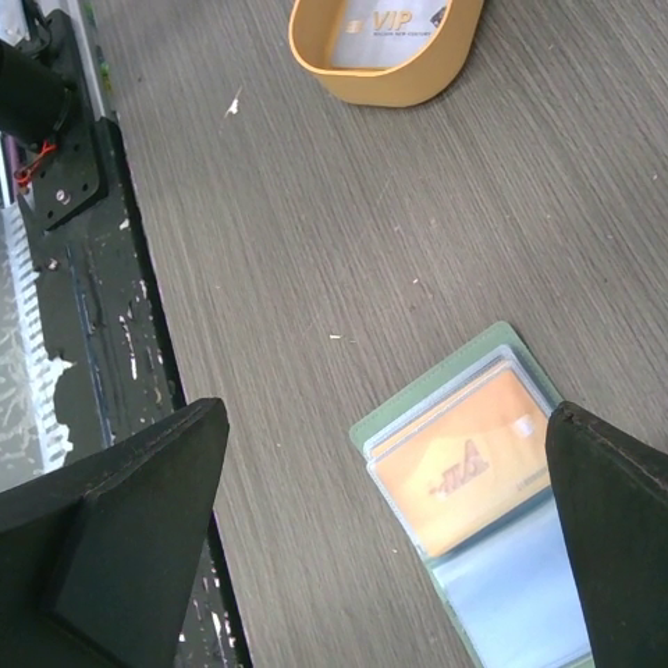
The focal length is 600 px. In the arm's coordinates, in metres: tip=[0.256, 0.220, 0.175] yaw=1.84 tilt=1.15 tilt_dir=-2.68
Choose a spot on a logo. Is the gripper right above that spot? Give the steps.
Logo: pixel (472, 466)
Going straight down, the gripper lands at: (508, 448)
Gap right in the picture ≈ -0.018 m
Gap up in the picture ≈ -0.008 m
Picture right, in the arm's axes = (cos(yaw), sin(yaw)) = (cos(1.84), sin(1.84)) = (-0.266, 0.964)
Picture up, in the arm's axes = (-sin(yaw), cos(yaw)) = (-0.964, -0.266)
Move = gap right · picture right + gap up · picture up = -0.018 · (-0.266, 0.964) + (-0.008) · (-0.964, -0.266) = (0.013, -0.015) m
New position = tip + move = (0.256, 0.220) + (0.013, -0.015) = (0.269, 0.205) m
Distance to move = √(0.013² + (-0.015)²) = 0.01985 m
Lined up (within 0.02 m)? 0.01985 < 0.02, so yes
